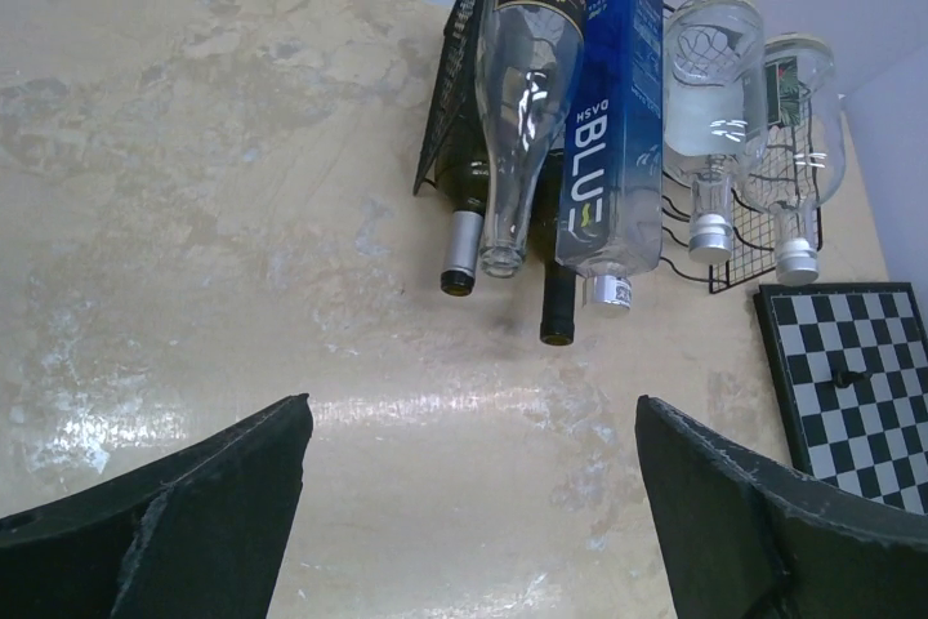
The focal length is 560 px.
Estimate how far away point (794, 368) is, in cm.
65.0
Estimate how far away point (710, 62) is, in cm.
52.8
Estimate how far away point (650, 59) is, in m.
0.456
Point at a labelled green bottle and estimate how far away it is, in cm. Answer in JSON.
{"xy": [460, 170], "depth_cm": 47.1}
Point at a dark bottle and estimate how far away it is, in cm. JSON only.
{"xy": [563, 297], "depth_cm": 48.5}
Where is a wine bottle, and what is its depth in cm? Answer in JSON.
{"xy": [532, 29], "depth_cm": 39.6}
